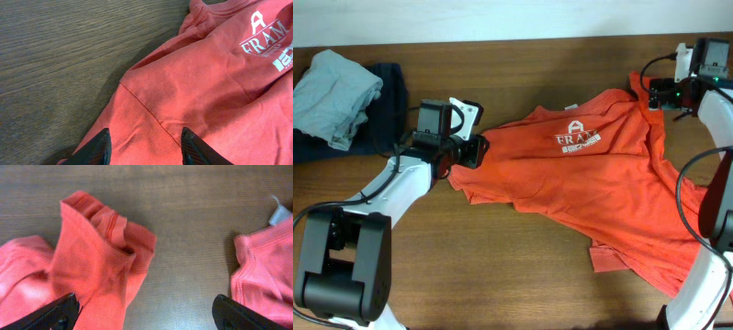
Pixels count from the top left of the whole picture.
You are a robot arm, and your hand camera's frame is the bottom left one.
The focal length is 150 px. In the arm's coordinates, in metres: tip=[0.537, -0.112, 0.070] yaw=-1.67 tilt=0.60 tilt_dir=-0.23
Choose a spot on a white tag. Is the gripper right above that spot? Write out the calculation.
White tag: at (279, 213)
Going straight down, the gripper lands at: (139, 289)
Error right in the picture ~ 0.180 m
Error up in the picture ~ 0.095 m
Picture right, in the arm's axes = (cos(yaw), sin(yaw)) = (cos(-1.67), sin(-1.67)) = (-0.099, -0.995)
Picture up, in the arm's axes = (-sin(yaw), cos(yaw)) = (0.995, -0.099)
Move = error right * picture right + error up * picture up = 0.180 * (-0.099, -0.995) + 0.095 * (0.995, -0.099) = (0.077, -0.189) m
New position = tip + move = (0.537, -0.112) + (0.077, -0.189) = (0.614, -0.301) m
Length of the move = sqrt(0.077**2 + (-0.189)**2) = 0.204 m
Lined up (within 0.02 m)? 0.204 >= 0.02, so no
